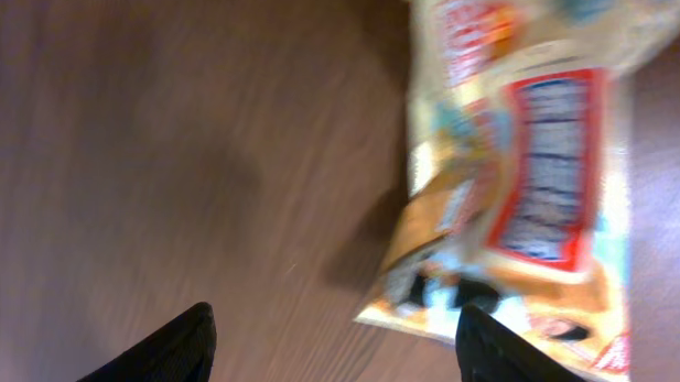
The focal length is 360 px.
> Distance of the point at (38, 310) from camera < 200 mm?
no
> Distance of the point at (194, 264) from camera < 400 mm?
yes
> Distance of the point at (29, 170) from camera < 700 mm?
yes
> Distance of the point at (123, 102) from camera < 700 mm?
yes
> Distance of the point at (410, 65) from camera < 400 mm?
yes
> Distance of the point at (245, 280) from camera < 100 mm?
no
